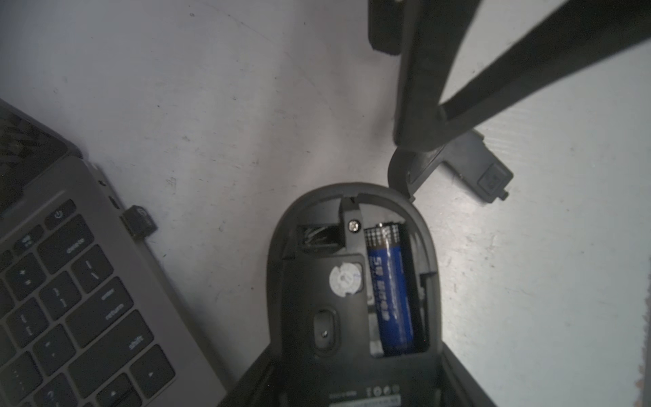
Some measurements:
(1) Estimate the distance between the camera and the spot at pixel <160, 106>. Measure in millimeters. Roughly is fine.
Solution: 128 mm
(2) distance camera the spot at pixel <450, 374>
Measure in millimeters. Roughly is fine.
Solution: 71 mm
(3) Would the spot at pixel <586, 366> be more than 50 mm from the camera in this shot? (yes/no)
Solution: yes
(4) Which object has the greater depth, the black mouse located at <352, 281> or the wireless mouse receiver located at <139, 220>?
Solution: the wireless mouse receiver
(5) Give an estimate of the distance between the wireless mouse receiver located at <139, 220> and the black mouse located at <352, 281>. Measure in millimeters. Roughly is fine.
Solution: 113 mm
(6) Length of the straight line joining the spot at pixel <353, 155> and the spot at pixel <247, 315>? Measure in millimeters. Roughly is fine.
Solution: 94 mm
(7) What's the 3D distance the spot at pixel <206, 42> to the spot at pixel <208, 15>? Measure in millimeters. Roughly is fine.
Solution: 16 mm
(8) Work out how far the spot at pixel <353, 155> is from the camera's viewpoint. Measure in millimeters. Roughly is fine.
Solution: 120 mm
